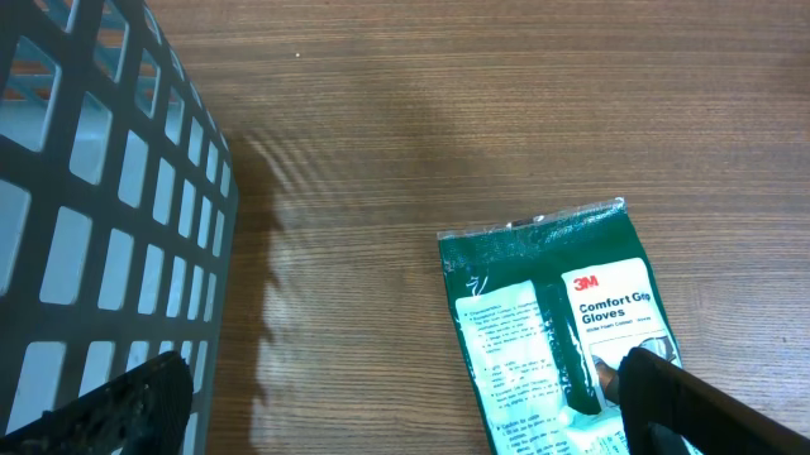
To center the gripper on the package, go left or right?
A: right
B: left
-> A
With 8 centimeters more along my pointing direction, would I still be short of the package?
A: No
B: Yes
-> B
